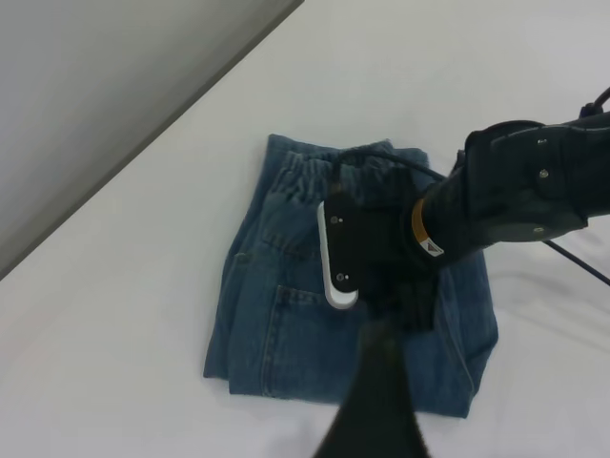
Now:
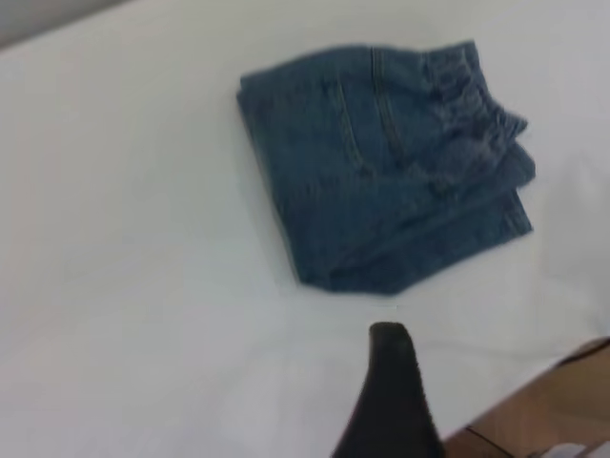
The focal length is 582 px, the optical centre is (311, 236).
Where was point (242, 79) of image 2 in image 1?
[219, 272]
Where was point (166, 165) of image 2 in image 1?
[172, 393]
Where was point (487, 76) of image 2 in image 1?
hidden
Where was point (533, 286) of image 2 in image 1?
[578, 396]
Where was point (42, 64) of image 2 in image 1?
[9, 324]
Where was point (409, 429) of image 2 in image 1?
on the gripper
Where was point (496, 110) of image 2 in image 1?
hidden
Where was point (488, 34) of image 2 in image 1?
[444, 129]
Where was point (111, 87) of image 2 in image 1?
[89, 324]
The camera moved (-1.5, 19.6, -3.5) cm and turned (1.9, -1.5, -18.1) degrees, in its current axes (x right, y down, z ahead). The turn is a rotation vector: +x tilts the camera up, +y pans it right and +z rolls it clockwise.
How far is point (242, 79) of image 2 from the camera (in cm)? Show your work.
Match in image 1: (219, 272)
Lens distortion: small
Without the rotation = (219, 272) rotated by (-1.9, 1.5, 18.1) degrees = (225, 263)
Disparity in y = 263 - 79 = 184 px
Pixels from centre = 263 - 236 = 27 px
Depth = (focal length * move down - pixels from centre * move ahead) / disparity = (582 * 19.6 - 27 * (-3.5)) / 184 = (11407.2 - (-94.5)) / 184 = 11501.7 / 184 = 62.5 cm
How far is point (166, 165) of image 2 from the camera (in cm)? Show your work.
Match in image 1: (172, 393)
Lens distortion: small
Without the rotation = (172, 393) rotated by (-1.9, 1.5, 18.1) degrees = (142, 364)
Disparity in y = 364 - 165 = 199 px
Pixels from centre = 364 - 236 = 128 px
Depth = (focal length * move down - pixels from centre * move ahead) / disparity = (582 * 19.6 - 128 * (-3.5)) / 199 = (11407.2 - (-448)) / 199 = 11855.2 / 199 = 59.6 cm
